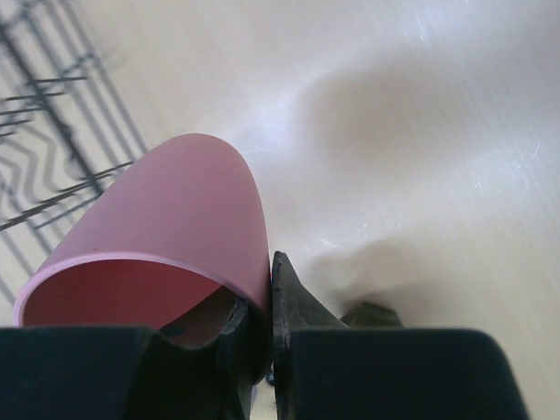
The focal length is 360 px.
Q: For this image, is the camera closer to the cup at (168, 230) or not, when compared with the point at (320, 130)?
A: Yes
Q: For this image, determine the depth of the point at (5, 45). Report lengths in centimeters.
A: 34.1 cm
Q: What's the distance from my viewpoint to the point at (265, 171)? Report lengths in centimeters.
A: 30.8 cm
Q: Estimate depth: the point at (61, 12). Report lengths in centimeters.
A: 30.9 cm
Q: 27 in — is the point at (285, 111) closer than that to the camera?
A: Yes
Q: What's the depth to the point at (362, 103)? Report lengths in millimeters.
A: 264 mm
